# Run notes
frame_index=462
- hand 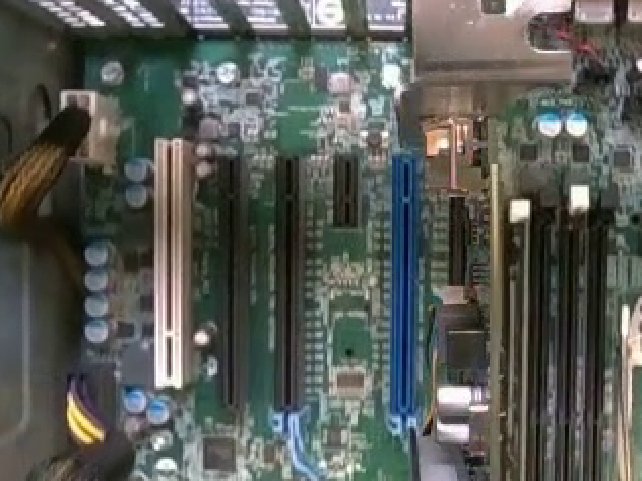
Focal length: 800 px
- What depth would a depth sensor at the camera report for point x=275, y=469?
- 29.0 centimetres
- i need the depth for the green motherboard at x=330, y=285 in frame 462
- 28.8 centimetres
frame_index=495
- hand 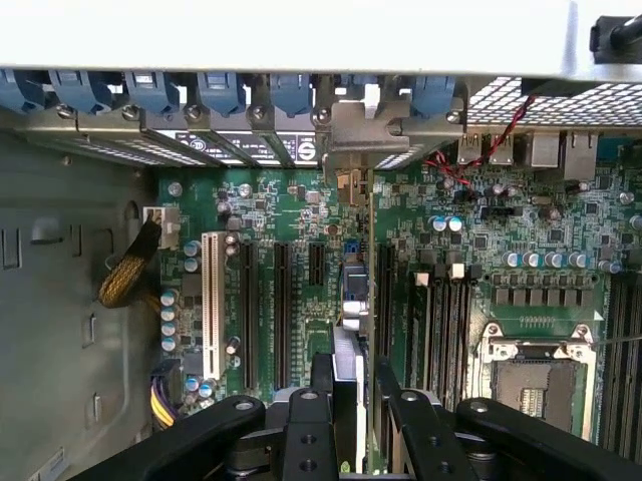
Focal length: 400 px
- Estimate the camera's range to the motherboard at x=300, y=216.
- 23.5 centimetres
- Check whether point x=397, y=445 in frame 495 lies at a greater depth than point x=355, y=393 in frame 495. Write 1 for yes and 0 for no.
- 0
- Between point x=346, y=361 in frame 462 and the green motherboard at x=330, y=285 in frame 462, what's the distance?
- 2.8 centimetres
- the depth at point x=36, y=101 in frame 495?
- 11.6 centimetres
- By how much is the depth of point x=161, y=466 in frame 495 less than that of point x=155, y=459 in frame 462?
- 21.8 centimetres
